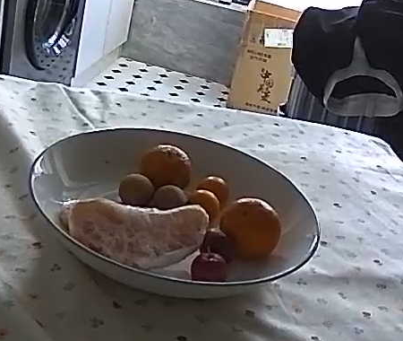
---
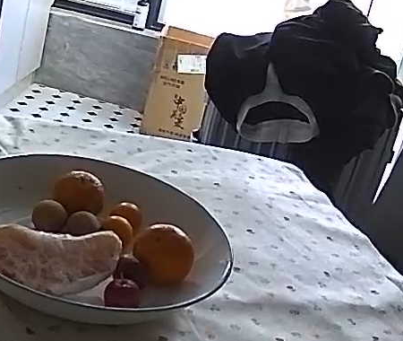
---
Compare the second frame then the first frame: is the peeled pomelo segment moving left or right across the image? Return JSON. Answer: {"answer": "right"}
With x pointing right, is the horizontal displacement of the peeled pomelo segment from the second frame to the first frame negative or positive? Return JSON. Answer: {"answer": "positive"}
